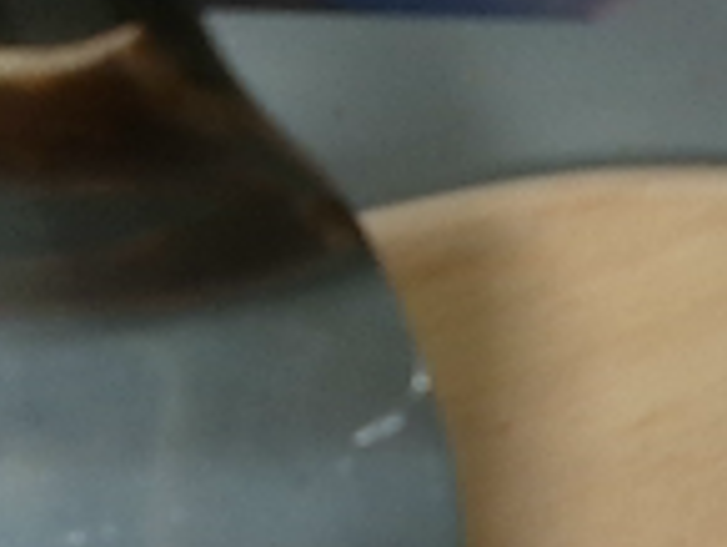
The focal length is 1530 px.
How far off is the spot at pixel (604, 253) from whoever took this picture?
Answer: 12.6 cm.
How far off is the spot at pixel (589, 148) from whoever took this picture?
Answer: 14.1 cm.
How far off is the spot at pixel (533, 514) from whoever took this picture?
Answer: 12.7 cm.
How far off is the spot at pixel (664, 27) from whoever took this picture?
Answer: 14.0 cm.
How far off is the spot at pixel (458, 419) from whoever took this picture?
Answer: 12.5 cm.
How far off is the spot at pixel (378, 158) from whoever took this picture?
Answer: 13.9 cm.
